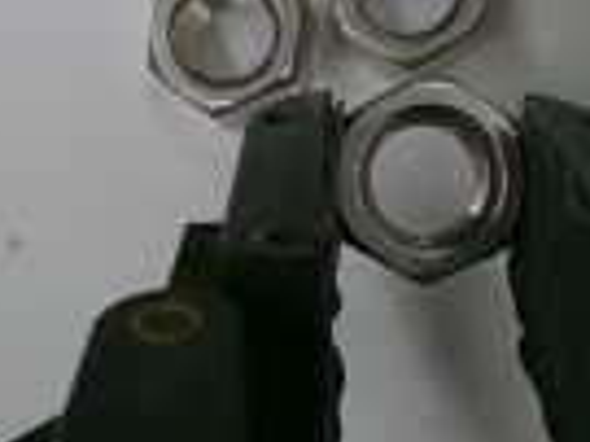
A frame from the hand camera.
Q1. Calculate the distance from the spot at pixel (539, 221) to the spot at pixel (561, 404). Use cm.
A1. 1.7

Q2. Range to the spot at pixel (513, 343) in cm?
A2. 12.6

Q3. Estimate how far from the lens the spot at pixel (128, 321) is. Use cm.
A3. 7.4

Q4. Could you estimate how far the spot at pixel (539, 221) is from the camera in cm?
A4. 9.2

Q5. Given the spot at pixel (115, 19) and the spot at pixel (561, 404), return the one farther from the camera.
A5. spot at pixel (115, 19)

Q6. How far are the spot at pixel (128, 321) and the spot at pixel (395, 67) from each other in cm?
A6. 6.8

Q7. Is the spot at pixel (395, 67) less than 6 cm from the camera? True or false?
A7. false

Q8. If I'm looking through this camera, how far away is the spot at pixel (351, 177) in cm?
A8. 9.9

